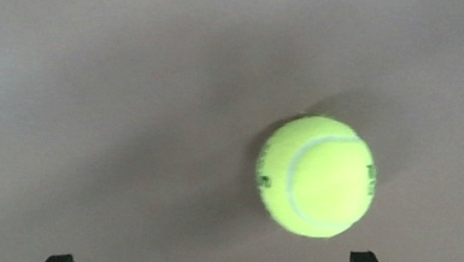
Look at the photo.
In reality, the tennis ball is 6.6 centimeters wide.
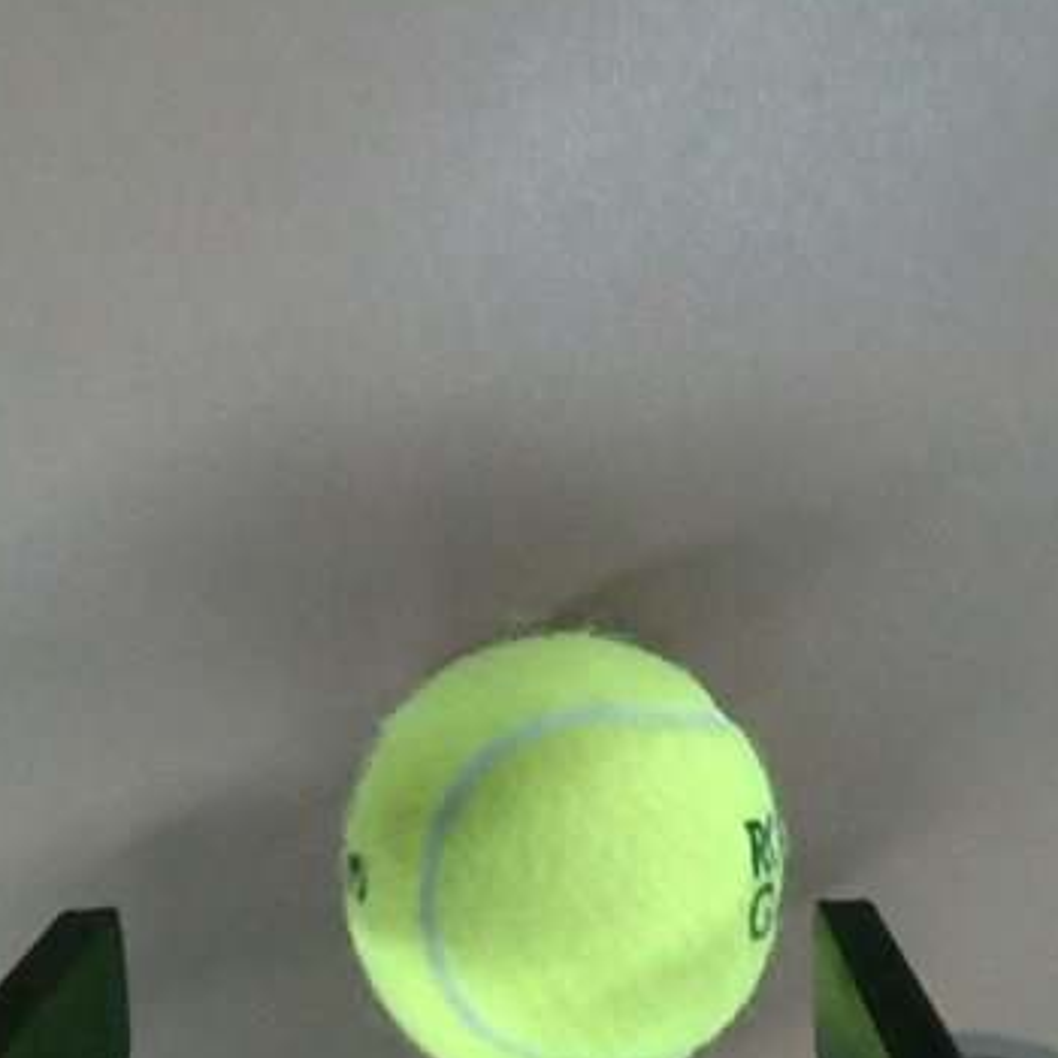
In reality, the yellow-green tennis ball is 6.4 centimeters wide.
